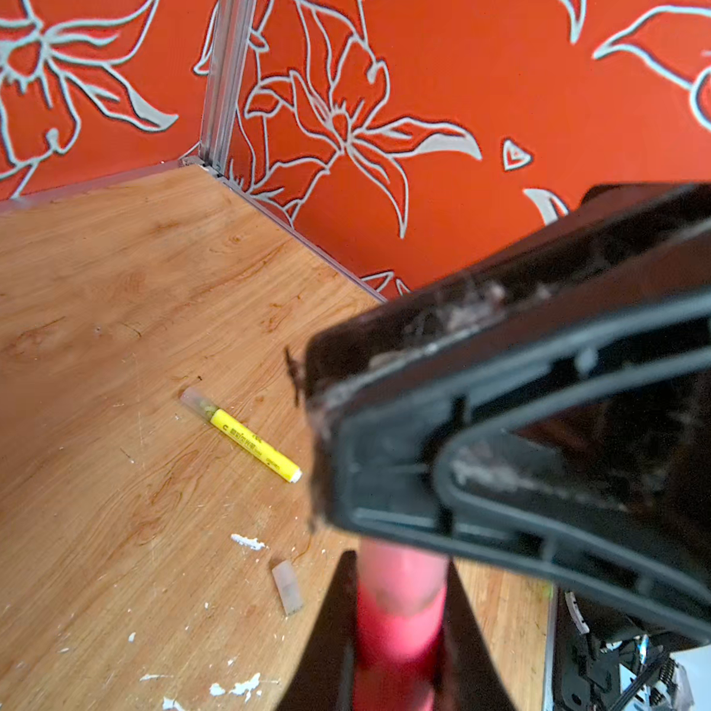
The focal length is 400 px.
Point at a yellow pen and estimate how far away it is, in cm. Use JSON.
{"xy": [247, 439], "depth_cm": 37.9}
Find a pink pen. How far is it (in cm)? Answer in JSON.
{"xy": [401, 614], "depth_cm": 6.3}
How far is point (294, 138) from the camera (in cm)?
64.7
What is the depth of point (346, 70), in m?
0.567
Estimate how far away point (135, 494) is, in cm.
32.1
